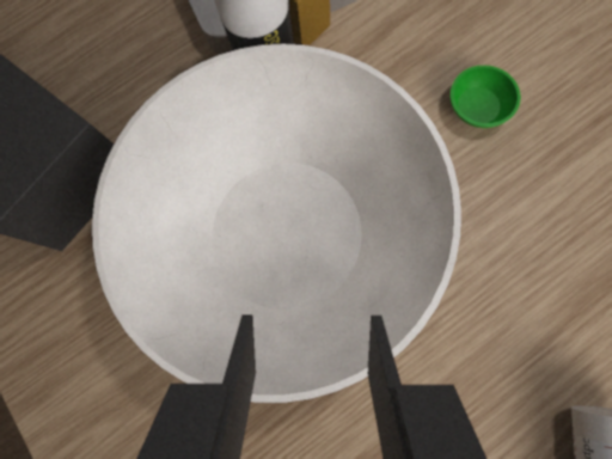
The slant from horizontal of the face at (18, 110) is 0 degrees.
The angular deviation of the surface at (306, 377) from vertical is 26 degrees.
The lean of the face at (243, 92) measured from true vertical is 31 degrees.
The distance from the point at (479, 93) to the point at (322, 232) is 0.170 m.
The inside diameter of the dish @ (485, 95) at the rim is 0.047 m.
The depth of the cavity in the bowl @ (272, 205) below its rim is 0.075 m.
